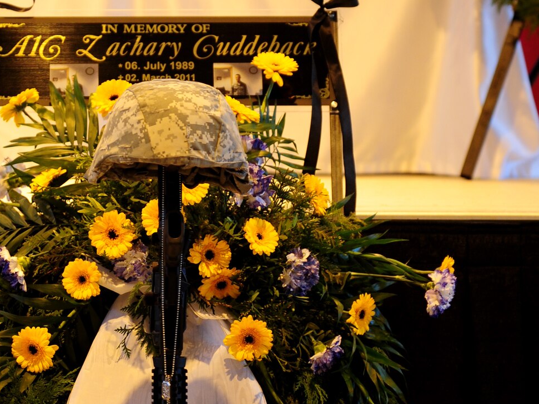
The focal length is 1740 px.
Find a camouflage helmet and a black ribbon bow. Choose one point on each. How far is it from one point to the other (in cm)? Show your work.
Camouflage helmet: pixel (172, 136), depth: about 250.1 cm
Black ribbon bow: pixel (335, 75), depth: about 314.3 cm
Difference across the image: about 36.3 cm
Depth difference = 314.3 - 250.1 = 64.2 cm
Distance = sqrt(difference across the image^2 + depth difference^2) = sqrt(36.3^2 + 64.2^2) = 73.8 cm
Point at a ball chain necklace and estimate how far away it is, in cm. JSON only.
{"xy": [168, 375], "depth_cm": 270.5}
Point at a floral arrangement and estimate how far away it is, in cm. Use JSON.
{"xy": [61, 303], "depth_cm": 297.8}
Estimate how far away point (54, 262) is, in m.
2.980
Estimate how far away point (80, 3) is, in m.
3.822
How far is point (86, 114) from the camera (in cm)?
311.6
